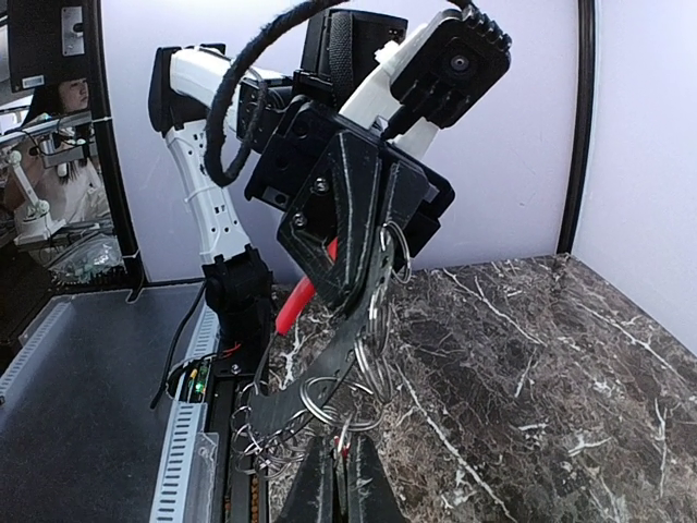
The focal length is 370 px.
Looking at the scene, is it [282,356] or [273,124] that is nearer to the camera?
[273,124]

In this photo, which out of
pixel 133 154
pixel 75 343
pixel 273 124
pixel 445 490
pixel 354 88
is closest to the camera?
pixel 354 88

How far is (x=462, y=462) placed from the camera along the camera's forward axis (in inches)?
14.00

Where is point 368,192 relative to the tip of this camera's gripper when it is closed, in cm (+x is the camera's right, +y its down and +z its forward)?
(1.2, -7.9, 5.1)

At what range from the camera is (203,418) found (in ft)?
1.375

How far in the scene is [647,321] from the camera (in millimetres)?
528

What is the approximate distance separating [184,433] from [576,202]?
919 mm

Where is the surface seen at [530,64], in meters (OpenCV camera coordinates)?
(0.407, -0.417, 0.642)

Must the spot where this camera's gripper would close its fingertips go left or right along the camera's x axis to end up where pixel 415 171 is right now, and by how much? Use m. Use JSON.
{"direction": "right", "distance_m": 0.035}

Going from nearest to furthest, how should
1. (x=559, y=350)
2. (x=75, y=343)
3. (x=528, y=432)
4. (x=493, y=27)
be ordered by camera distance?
(x=493, y=27) < (x=528, y=432) < (x=559, y=350) < (x=75, y=343)

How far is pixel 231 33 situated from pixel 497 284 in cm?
67.9

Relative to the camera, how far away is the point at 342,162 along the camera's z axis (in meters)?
0.150

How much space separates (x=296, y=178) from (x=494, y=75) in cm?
10.6

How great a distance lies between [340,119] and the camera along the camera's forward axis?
0.548 ft

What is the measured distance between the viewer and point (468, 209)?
768mm

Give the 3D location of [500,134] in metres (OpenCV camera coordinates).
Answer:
(0.340, -0.268, 0.703)

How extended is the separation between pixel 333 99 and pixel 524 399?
425mm

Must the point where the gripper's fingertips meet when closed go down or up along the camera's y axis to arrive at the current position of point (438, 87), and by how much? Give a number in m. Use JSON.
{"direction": "up", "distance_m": 0.126}

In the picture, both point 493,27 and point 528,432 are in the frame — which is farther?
point 528,432

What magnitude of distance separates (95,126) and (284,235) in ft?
2.011

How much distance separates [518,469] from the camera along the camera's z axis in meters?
0.336

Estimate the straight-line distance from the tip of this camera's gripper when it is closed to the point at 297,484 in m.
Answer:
0.027

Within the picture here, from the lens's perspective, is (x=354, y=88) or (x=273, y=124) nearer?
(x=354, y=88)

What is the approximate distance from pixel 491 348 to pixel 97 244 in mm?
930

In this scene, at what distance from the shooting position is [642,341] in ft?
1.592

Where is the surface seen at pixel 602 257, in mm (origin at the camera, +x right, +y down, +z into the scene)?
(604, -11, 707)

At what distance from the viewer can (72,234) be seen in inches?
37.96
